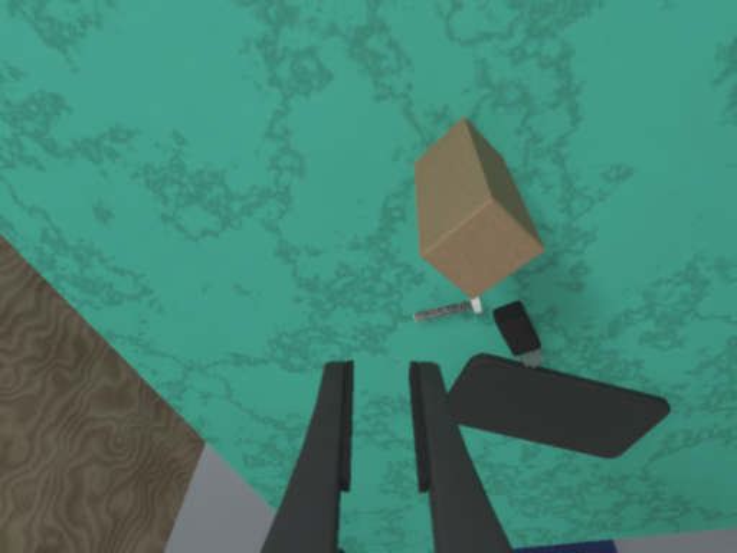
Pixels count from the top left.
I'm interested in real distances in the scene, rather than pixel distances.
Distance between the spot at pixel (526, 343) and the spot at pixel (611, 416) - 10.3 cm
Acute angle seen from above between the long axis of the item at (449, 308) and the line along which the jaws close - 21°
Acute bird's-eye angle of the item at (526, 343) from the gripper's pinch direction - 59°
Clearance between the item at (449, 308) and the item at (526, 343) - 0.8 cm
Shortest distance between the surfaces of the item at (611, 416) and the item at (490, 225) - 11.0 cm
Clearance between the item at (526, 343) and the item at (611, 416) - 0.5 cm
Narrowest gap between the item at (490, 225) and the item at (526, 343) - 7.6 cm
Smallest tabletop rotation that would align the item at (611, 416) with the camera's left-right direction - 16°
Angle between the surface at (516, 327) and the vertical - 88°
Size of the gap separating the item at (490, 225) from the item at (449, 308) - 6.0 cm
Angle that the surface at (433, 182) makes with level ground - 90°
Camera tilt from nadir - 37°
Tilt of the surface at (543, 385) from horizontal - 1°
